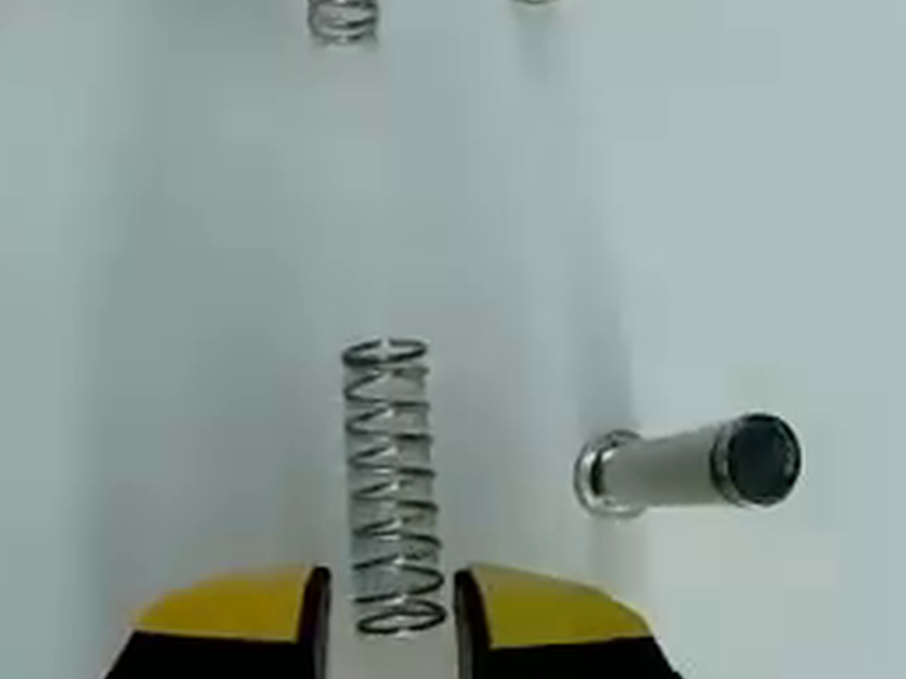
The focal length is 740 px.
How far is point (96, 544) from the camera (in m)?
0.125
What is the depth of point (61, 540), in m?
0.125
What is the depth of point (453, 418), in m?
0.134
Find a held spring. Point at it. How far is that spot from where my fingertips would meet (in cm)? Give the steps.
Where the fingertips would meet: at (383, 615), depth ≈ 12.5 cm
Held spring: at (393, 467), depth ≈ 13.1 cm
Ahead = object depth - fingertip depth = 13.1 - 12.5 = 0.6 cm
Right of the fingertips ≈ 0.2 cm
Down from the fingertips ≈ -2.7 cm
Distance = √(ahead² + right² + down²) = √(0.6² + 0.2² + (-2.7)²) = 2.8 cm
